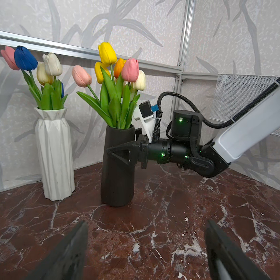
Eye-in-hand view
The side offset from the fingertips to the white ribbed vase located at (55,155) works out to 229 mm to the left.
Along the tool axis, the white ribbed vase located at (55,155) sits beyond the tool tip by 285 mm.
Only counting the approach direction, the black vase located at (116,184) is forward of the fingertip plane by 266 mm.
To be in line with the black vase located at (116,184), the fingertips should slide 74 mm to the left.
